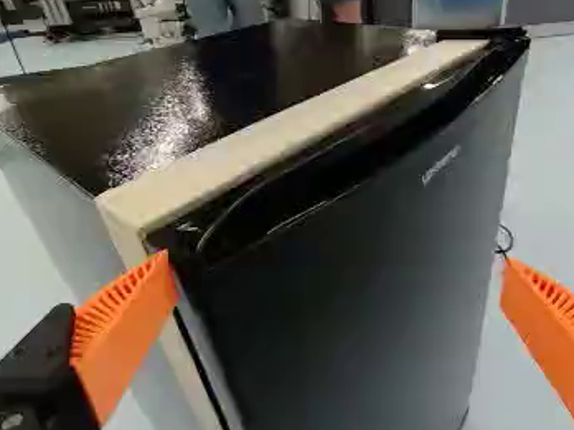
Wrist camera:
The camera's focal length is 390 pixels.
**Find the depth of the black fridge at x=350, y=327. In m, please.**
0.309 metres

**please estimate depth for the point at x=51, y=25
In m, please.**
5.202 metres

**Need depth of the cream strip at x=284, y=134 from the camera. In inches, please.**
10.5 inches

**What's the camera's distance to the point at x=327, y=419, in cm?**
33.6 centimetres

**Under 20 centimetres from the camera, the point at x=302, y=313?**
no

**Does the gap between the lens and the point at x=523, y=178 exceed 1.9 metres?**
no

